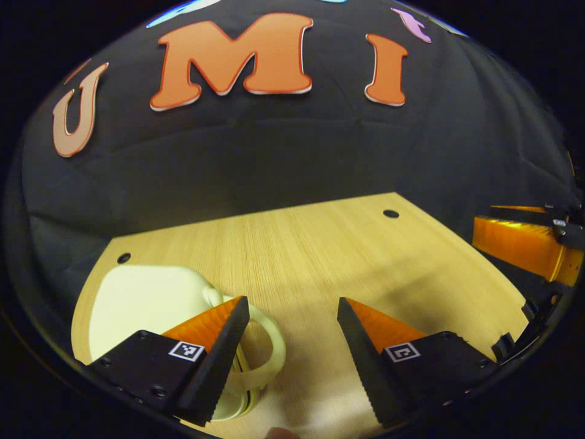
less depth (the surface at (425, 164) vs the surface at (370, 314)) = surface at (370, 314)
the surface at (377, 138) vs the surface at (241, 116) nearer camera = surface at (241, 116)
the surface at (424, 145)/the surface at (410, 101) closer to camera = surface at (410, 101)
the surface at (410, 135) z distance from camera (centimeters) = 45.6
the surface at (425, 164) to the surface at (377, 138) straight line (centimeters) = 27.1
